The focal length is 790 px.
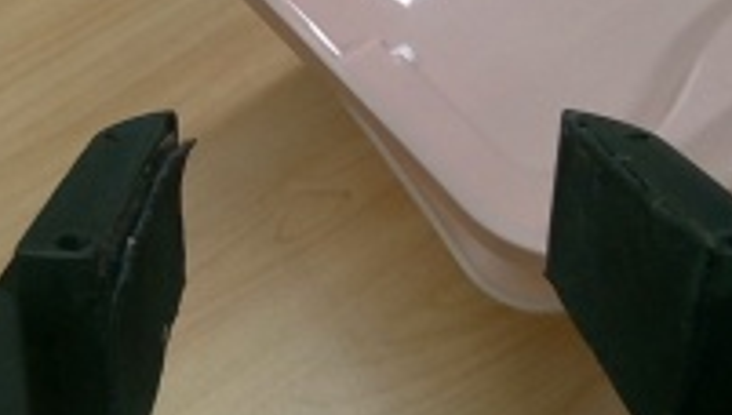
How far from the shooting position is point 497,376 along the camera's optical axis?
262 mm

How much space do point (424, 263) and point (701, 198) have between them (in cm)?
19.6

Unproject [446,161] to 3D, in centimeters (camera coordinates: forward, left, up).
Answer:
(17.9, -1.7, 1.0)

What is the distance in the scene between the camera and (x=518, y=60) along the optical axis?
206mm

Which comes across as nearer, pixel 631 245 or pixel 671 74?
pixel 631 245

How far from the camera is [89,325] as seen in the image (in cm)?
7.0

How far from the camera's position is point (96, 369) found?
0.234ft

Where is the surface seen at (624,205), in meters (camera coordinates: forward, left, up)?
(0.086, -0.027, 0.000)

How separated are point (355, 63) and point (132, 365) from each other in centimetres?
13.0

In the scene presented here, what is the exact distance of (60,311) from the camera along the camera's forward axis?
2.73 inches

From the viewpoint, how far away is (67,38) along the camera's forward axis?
0.311m

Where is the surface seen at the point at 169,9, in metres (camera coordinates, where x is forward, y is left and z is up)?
(0.317, 0.082, 0.083)

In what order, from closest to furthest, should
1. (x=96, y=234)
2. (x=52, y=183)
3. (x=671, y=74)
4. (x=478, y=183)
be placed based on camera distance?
(x=96, y=234) < (x=478, y=183) < (x=671, y=74) < (x=52, y=183)

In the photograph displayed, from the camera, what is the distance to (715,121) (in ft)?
0.602

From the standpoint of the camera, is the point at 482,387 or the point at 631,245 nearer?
the point at 631,245

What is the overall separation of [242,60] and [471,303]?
0.128 metres

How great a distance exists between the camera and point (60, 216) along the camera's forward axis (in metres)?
0.074

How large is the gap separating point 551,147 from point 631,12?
0.050 meters

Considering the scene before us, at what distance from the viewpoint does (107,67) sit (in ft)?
1.000

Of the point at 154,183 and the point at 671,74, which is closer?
the point at 154,183

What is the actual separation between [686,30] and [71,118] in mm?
215

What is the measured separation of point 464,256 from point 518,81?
52mm

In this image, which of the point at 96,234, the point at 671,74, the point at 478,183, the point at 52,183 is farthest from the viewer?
the point at 52,183
